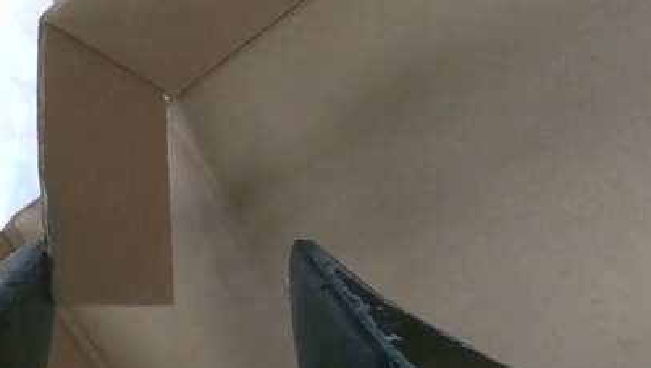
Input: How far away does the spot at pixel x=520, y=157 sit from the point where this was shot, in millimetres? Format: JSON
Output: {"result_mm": 188}
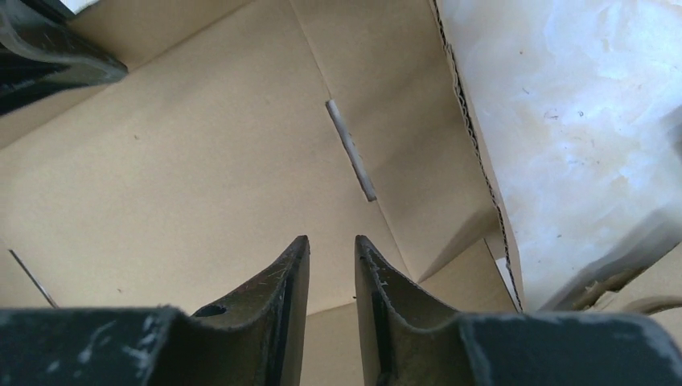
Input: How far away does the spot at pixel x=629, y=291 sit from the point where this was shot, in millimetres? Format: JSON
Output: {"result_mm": 174}
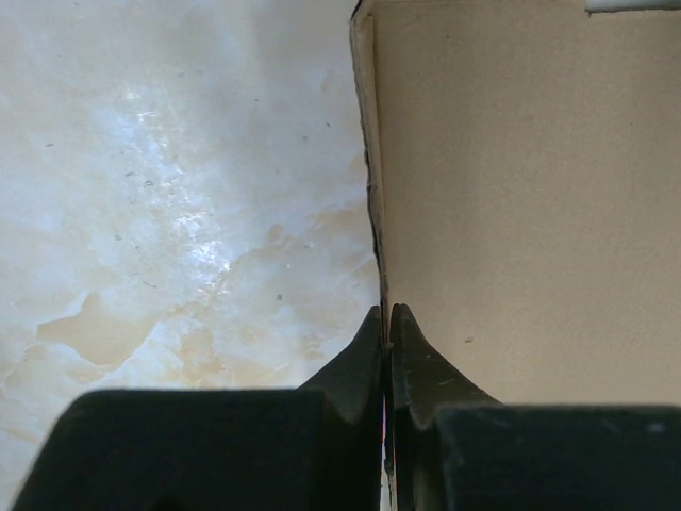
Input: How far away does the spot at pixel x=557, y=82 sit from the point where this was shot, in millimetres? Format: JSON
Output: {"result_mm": 132}
